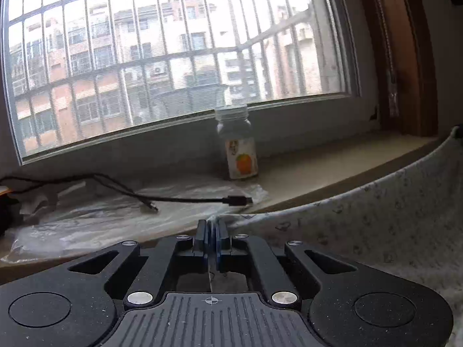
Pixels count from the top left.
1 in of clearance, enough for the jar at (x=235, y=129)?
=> Nope
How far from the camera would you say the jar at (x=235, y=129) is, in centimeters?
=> Roughly 28.1 cm from the viewpoint.
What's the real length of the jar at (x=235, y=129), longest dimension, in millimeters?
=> close to 84 mm
